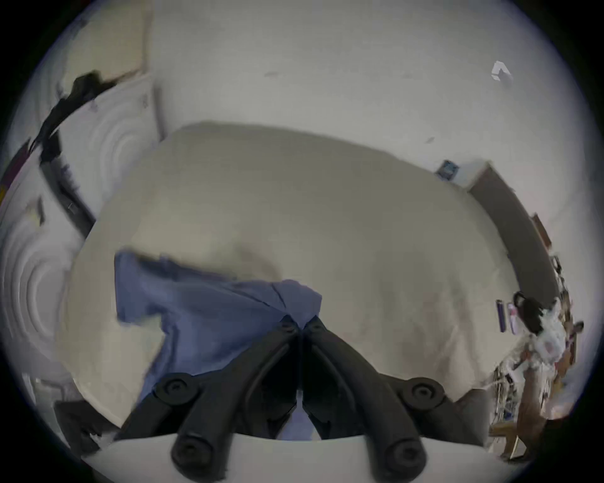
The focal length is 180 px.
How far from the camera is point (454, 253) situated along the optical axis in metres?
0.516

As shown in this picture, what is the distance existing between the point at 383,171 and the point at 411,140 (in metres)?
0.418

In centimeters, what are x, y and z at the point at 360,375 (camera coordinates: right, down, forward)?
(2.2, 5.1, 5.4)

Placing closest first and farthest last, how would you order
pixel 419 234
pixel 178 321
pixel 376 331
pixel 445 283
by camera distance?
pixel 178 321 < pixel 376 331 < pixel 445 283 < pixel 419 234

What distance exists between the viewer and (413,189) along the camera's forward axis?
0.704 metres

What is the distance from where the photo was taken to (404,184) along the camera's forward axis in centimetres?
70.7

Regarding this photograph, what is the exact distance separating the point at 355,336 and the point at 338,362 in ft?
0.965

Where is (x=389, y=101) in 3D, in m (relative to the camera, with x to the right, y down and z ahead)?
(0.457, -0.737, 0.667)

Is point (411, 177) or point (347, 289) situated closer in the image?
point (347, 289)

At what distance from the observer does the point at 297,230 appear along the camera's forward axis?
0.421m

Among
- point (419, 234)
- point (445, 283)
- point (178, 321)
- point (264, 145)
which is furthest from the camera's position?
point (264, 145)

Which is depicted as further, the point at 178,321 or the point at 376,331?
the point at 376,331

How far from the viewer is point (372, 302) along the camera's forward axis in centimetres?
35.6

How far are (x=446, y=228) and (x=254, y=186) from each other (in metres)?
0.754

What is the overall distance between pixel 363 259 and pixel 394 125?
873mm

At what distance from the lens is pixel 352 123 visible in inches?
31.42

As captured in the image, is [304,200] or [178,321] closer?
[178,321]

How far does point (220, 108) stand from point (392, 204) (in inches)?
37.72

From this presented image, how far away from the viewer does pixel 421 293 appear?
39.2 cm

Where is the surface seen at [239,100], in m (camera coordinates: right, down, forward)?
(-0.318, -0.721, 0.685)

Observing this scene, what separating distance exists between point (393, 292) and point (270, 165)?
0.528 meters

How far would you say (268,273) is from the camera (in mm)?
348

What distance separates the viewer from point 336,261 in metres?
0.395
